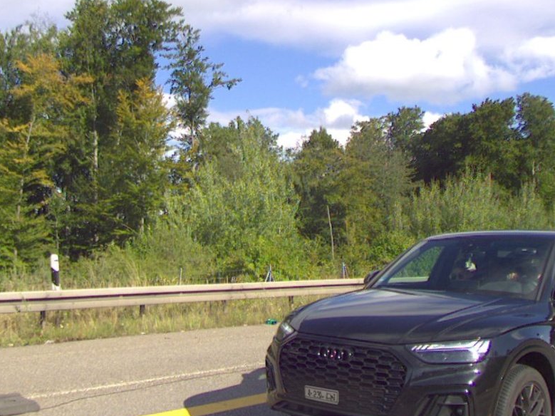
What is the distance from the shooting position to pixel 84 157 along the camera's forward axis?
216ft

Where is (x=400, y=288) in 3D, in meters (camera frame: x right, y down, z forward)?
(1.09, 0.71, 6.59)

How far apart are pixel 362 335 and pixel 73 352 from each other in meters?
5.31

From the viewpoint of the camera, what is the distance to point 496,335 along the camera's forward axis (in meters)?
4.63

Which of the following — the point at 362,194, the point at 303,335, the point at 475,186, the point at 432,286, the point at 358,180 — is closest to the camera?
the point at 303,335

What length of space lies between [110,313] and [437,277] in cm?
663

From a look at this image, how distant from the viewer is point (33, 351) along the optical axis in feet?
30.0

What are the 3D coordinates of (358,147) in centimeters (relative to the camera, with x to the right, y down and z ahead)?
(875, -649, 8118)

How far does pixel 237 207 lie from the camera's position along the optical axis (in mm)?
37660

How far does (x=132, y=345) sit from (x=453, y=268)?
4822 millimetres

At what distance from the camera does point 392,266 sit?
21.4 ft

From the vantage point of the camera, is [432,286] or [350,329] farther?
[432,286]

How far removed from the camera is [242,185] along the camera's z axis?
125 ft

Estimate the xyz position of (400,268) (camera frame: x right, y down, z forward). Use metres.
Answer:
(1.08, 0.54, 6.56)

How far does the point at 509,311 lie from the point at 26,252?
136 ft

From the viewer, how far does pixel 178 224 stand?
118 ft

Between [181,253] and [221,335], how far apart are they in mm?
19723

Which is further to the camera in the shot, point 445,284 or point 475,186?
point 475,186

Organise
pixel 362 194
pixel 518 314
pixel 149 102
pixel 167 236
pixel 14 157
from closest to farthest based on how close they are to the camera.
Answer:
pixel 518 314 < pixel 167 236 < pixel 14 157 < pixel 149 102 < pixel 362 194

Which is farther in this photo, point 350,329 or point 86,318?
point 86,318

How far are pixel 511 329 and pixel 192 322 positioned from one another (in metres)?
8.34

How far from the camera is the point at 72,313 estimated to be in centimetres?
1150

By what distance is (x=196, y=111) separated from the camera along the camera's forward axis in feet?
242
